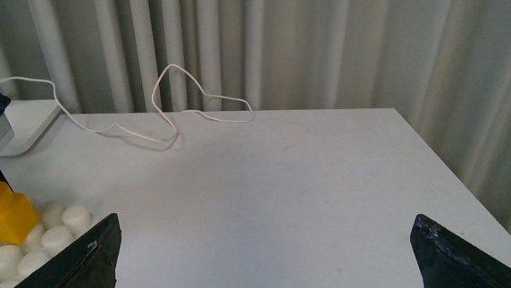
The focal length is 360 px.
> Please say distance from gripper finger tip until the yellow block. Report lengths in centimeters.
Straight-line range from the fingertips to the yellow block: 28.9 centimeters.
